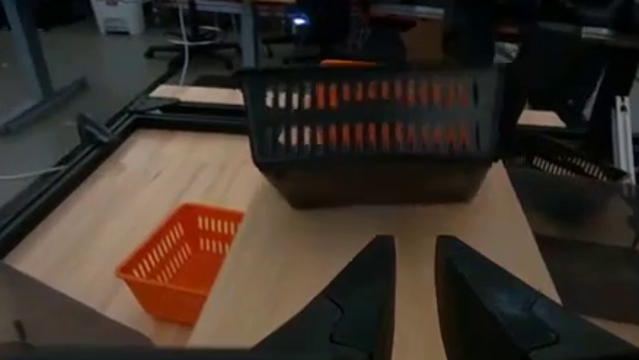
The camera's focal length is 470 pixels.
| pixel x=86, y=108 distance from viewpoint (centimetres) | 291.8 |
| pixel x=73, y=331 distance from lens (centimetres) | 37.9 |
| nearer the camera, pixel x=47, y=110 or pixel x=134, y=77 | pixel x=47, y=110 |
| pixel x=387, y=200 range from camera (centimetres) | 32.5 |
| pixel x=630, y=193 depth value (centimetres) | 51.4 |
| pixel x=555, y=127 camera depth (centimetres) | 77.3 |
